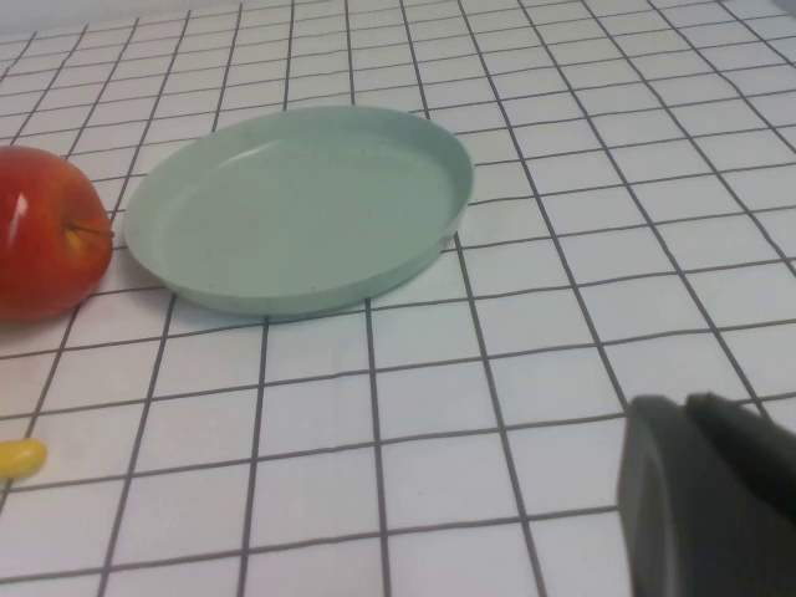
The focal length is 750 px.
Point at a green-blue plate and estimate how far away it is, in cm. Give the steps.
Pixel: (299, 205)
Endpoints: (124, 239), (472, 188)
Size in the image = √((472 - 124)² + (239 - 188)²) = 352 px
True size ≈ 18.5 cm
Distance from the camera = focal length × true size / size in the image = 750 × 18.5 / 352 = 39.4 cm
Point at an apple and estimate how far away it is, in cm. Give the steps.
Pixel: (44, 230)
Endpoints: (57, 157), (57, 317)
Size in the image = 317 - 157 = 160 px
True size ≈ 7.7 cm
Distance from the camera = focal length × true size / size in the image = 750 × 7.7 / 160 = 36.1 cm
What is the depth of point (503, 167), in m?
0.448
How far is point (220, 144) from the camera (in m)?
0.468
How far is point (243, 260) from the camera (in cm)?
39.8
